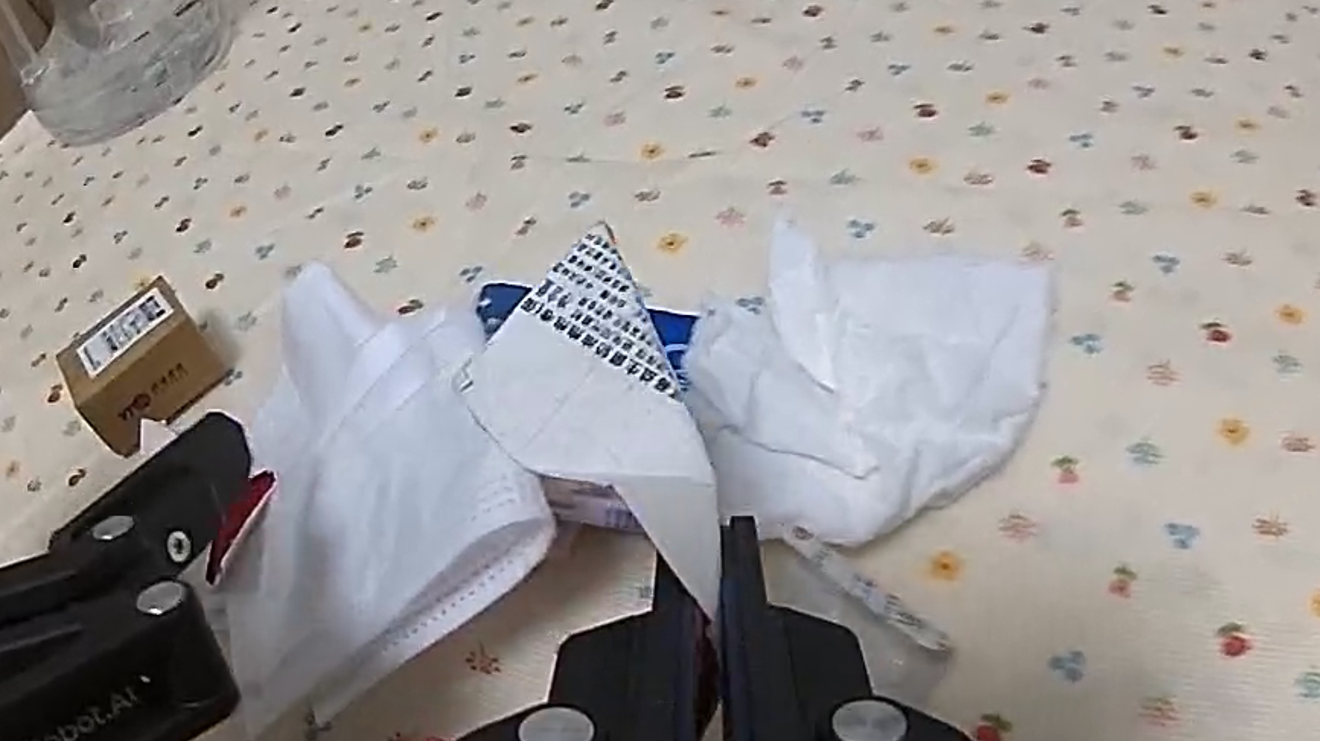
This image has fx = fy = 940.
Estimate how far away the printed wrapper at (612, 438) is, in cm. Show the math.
Physical span ~ 2.2 cm
Opposite edges: (534, 472), (687, 407)
Span in pixels = sqrt((687 - 534)**2 + (472 - 407)**2) = 166 px
Distance from the camera = focal length * physical span / span in pixels = 940 * 2.2 / 166 = 12.5 cm
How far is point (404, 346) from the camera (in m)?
0.193
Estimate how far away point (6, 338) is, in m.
0.301
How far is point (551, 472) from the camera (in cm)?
12.0
